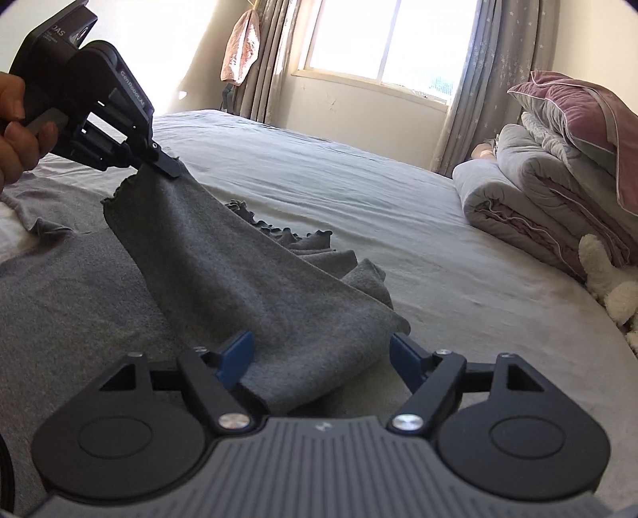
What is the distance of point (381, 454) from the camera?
0.156 feet

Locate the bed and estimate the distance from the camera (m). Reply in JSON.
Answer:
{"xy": [398, 223], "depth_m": 0.483}

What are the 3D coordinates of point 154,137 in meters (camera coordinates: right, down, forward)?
(-0.510, -0.389, 0.745)

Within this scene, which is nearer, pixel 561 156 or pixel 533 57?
pixel 561 156

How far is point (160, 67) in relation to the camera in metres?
1.54

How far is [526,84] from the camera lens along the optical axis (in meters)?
0.67

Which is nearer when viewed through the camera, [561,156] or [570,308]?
[570,308]

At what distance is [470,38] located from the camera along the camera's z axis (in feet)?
4.99

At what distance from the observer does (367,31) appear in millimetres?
1950

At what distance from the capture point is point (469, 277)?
365 millimetres

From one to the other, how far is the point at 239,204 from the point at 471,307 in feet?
0.98

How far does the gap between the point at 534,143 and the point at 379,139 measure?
1698mm

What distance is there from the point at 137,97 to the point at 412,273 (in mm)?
330

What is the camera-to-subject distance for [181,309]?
158 millimetres

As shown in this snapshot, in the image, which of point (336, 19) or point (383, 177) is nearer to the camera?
point (383, 177)

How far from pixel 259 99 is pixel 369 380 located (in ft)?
8.54

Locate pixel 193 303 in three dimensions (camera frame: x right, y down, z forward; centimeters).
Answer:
(-7.3, 2.2, 15.8)

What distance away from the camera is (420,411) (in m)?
0.06
